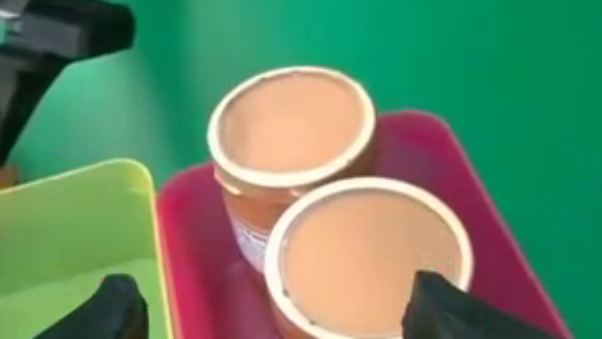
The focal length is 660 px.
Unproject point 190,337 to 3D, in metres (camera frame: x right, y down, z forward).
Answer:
(-0.045, 0.068, 0.261)

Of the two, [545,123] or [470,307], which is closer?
[470,307]

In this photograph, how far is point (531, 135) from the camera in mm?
369

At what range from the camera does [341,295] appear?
0.691 ft

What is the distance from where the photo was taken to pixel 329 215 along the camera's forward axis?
0.764 feet

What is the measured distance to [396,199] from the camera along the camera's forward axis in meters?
0.233

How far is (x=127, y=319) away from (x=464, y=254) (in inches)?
5.81

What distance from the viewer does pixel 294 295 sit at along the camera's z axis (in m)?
0.209

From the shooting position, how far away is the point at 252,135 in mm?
268

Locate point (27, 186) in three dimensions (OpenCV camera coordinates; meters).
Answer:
(-0.126, 0.008, 0.290)

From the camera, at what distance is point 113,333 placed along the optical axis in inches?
3.08

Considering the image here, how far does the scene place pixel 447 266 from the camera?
0.213 m

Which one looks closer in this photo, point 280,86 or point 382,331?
point 382,331

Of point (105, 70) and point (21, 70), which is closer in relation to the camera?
point (21, 70)

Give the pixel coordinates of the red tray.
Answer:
[513, 262]

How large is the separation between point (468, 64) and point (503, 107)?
0.042 m

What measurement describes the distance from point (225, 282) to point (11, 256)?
11.0 centimetres

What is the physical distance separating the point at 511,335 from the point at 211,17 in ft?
1.412
